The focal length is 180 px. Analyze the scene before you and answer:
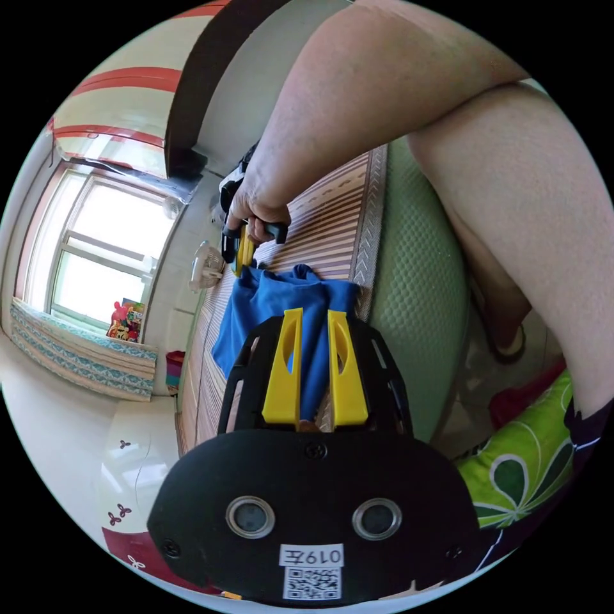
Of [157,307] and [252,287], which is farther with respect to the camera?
[157,307]

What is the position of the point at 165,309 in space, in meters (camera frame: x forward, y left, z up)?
(2.518, 2.544, 0.053)

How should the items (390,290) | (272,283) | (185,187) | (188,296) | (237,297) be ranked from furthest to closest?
(188,296), (185,187), (237,297), (272,283), (390,290)

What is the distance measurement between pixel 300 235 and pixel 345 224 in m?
0.167

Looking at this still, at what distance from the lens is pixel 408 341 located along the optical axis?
0.245 meters

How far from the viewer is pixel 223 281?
128.3cm

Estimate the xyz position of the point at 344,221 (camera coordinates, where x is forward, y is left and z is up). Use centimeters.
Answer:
(35.3, -7.2, 19.6)

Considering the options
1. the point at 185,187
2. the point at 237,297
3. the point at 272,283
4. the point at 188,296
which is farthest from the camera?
the point at 188,296

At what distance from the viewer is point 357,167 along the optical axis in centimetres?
35.8

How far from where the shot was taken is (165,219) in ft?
8.347

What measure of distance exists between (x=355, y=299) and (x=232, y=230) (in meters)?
0.419

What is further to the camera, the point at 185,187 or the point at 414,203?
the point at 185,187

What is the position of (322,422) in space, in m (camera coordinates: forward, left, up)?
(0.295, -0.020, -0.202)

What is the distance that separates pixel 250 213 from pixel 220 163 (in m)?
3.605

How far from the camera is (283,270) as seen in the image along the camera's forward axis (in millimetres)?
496

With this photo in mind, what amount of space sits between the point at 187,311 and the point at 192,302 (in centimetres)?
19.2

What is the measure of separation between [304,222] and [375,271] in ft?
1.015

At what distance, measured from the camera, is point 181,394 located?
229.3cm

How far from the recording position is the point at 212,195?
2.683 m

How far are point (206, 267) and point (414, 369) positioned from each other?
68.85 inches

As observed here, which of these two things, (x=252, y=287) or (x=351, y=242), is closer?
(x=351, y=242)

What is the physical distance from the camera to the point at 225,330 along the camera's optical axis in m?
0.648

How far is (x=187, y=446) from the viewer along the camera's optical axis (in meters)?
1.364
